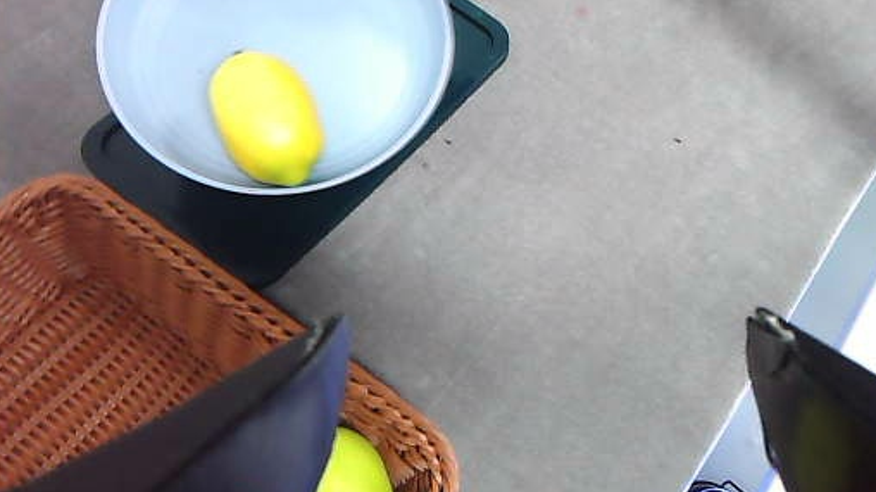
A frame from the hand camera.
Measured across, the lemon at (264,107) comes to 5.6 cm.
